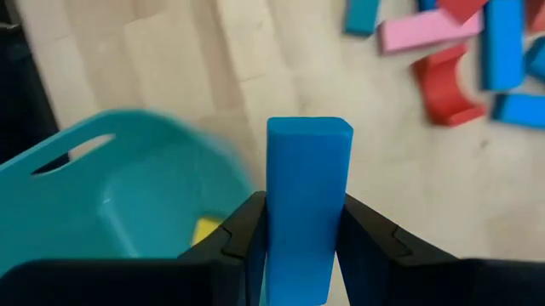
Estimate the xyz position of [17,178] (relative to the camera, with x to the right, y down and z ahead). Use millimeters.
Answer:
(-156, 14, 166)

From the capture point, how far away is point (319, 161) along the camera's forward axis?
8.2cm

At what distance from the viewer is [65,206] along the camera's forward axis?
0.753 feet

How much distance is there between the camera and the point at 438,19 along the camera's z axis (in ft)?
0.72

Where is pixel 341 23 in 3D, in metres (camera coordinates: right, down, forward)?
(0.058, -0.115, 0.240)

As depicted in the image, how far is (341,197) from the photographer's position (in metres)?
0.09

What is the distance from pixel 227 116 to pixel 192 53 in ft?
0.22

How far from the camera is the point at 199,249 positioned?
6.2cm

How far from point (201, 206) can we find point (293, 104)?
13.2 cm

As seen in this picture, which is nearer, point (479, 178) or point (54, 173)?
point (54, 173)

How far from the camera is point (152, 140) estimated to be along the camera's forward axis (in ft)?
0.79

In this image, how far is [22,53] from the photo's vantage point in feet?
0.86

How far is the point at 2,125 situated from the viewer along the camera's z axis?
27.1cm

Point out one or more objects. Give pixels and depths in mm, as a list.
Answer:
- blue bar (308, 196): 86 mm

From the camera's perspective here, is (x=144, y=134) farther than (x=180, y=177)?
No

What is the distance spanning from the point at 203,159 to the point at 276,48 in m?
0.12

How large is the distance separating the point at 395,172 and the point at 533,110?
0.387 feet
